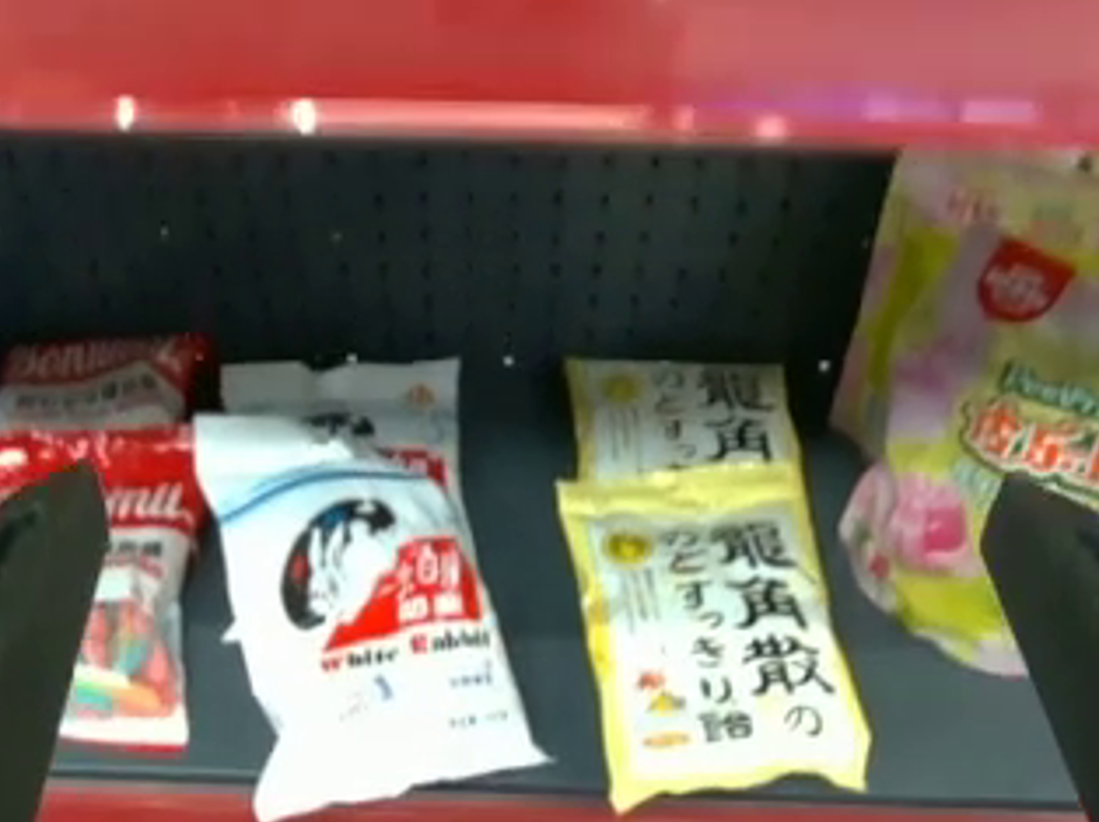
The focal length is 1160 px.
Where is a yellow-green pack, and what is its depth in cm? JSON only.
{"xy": [722, 669], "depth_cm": 47.6}
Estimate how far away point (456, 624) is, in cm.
46.3
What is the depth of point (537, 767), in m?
0.463
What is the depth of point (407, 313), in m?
0.574
